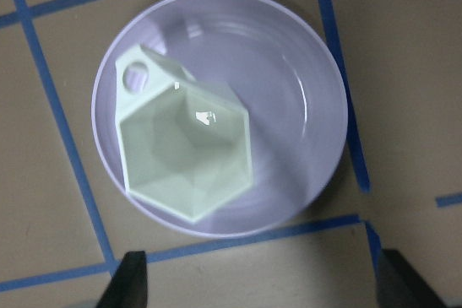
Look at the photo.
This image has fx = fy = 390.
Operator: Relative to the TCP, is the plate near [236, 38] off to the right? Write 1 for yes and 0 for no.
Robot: 0
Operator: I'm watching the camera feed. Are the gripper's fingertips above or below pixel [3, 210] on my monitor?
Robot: below
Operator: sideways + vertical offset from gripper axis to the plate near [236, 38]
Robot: left by 11 mm, then up by 103 mm
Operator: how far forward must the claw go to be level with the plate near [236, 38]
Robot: 160 mm
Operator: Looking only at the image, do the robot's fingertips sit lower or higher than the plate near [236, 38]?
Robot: lower
